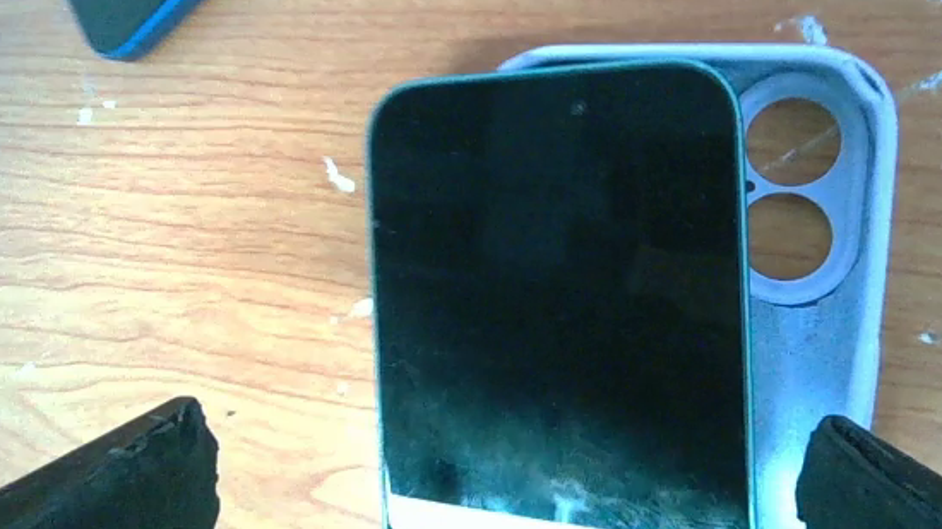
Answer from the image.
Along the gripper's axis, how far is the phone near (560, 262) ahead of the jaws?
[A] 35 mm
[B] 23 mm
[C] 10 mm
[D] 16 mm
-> [A] 35 mm
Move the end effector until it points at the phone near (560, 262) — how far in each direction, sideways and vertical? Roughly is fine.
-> Right by 9 mm; up by 7 mm
